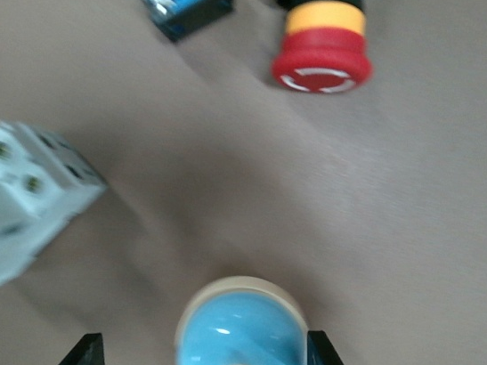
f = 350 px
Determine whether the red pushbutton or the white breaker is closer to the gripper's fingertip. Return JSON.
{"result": "white breaker"}
